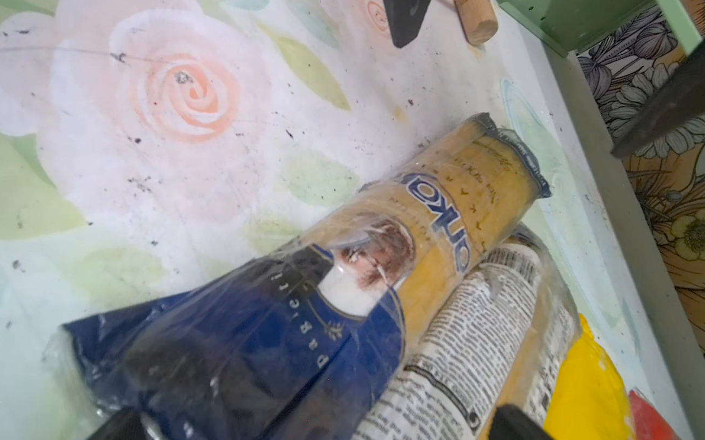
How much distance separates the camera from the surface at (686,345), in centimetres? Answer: 45.4cm
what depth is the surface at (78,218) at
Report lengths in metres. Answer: 0.111m
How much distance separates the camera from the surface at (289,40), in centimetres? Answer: 20.3cm
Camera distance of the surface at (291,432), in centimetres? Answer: 9.6cm
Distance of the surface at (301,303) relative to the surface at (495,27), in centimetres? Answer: 34.3cm
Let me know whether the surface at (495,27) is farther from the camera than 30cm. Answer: yes
